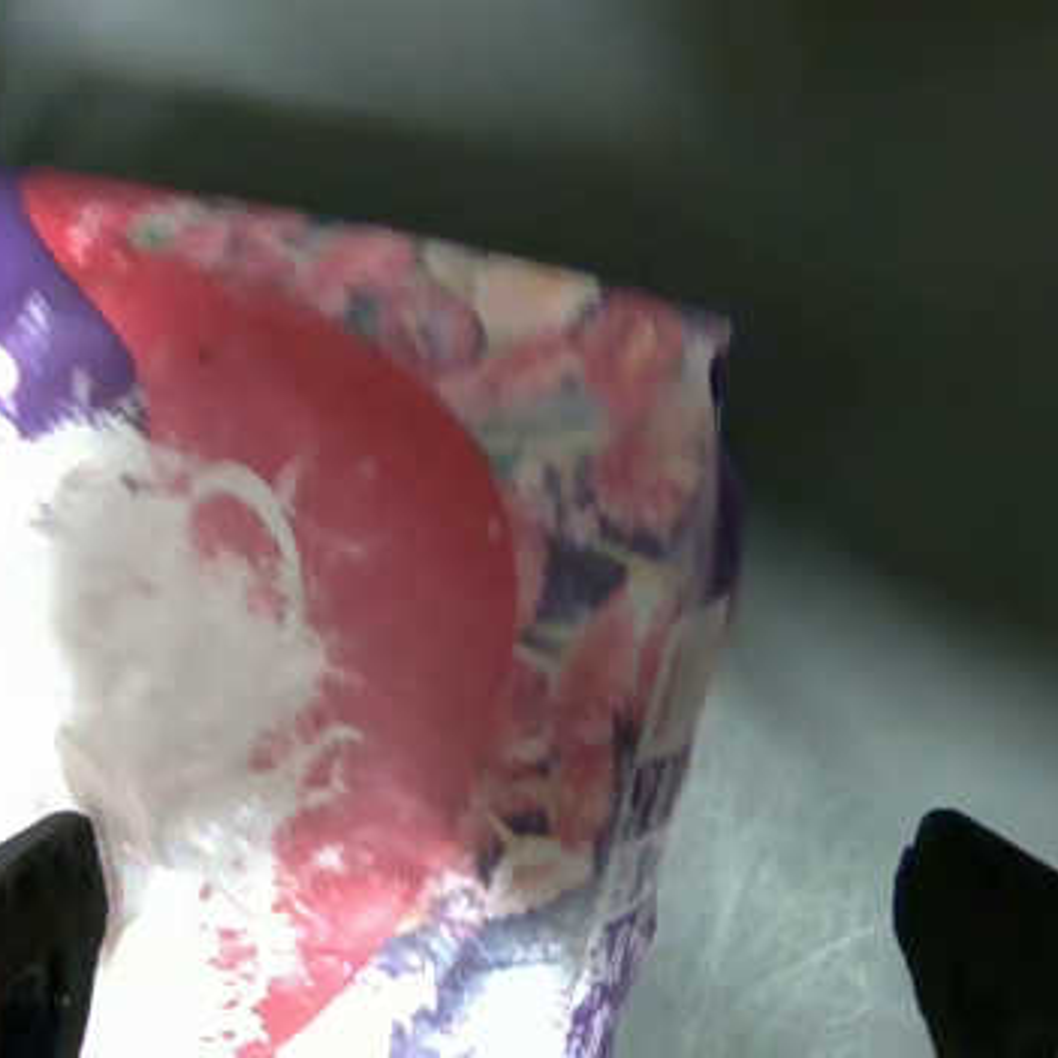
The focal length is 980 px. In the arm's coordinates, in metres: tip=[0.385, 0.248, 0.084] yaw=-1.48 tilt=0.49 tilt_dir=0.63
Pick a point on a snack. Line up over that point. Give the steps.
Snack: pixel (257, 565)
Going straight down, the gripper lands at: (505, 839)
Gap right in the picture: about -0.027 m
Gap up in the picture: about 0.028 m
Picture right, in the arm's axes = (cos(yaw), sin(yaw)) = (cos(-1.48), sin(-1.48)) = (0.091, -0.996)
Picture up, in the arm's axes = (-sin(yaw), cos(yaw)) = (0.996, 0.091)
Move = gap right * picture right + gap up * picture up = -0.027 * (0.091, -0.996) + 0.028 * (0.996, 0.091) = (0.025, 0.029) m
New position = tip + move = (0.385, 0.248) + (0.025, 0.029) = (0.410, 0.277) m
Length of the move = sqrt(0.025^2 + 0.029^2) = 0.038 m
Already lined up (within 0.02 m)? 0.038 >= 0.02, so no
